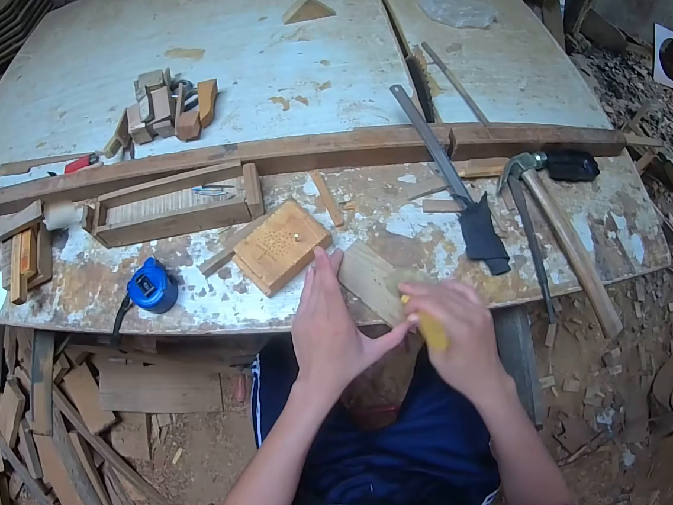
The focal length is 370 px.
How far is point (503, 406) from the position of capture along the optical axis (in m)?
0.348

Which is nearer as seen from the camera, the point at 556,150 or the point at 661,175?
the point at 556,150

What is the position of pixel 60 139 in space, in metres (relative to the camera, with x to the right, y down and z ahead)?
(-0.583, -0.230, 0.579)

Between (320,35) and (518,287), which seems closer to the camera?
(518,287)

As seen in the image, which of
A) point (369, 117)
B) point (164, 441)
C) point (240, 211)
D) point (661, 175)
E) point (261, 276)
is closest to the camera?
point (261, 276)

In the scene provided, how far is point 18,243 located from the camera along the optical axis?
16.61 inches

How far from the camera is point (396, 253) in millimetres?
477

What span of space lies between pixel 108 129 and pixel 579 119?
93.8 cm

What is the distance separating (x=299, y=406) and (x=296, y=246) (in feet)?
0.635

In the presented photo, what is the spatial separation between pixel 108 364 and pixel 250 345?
20.10 inches

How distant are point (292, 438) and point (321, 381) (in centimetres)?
8.3

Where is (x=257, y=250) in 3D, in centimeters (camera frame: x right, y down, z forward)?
(-9.7, -0.2, 43.9)

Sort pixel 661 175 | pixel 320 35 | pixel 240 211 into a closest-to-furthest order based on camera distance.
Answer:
1. pixel 240 211
2. pixel 320 35
3. pixel 661 175

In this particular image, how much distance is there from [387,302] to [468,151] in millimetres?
272

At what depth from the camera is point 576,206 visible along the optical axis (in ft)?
1.654

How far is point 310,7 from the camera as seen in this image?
2.234 feet

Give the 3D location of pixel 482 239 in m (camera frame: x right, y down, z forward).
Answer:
(0.195, -0.016, 0.460)

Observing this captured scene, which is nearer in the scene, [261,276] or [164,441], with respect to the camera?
[261,276]

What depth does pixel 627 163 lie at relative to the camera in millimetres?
540

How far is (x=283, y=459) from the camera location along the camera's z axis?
39.3 cm

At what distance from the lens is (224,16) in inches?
28.70

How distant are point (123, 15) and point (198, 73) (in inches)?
20.78

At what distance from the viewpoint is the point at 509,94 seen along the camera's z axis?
603 millimetres
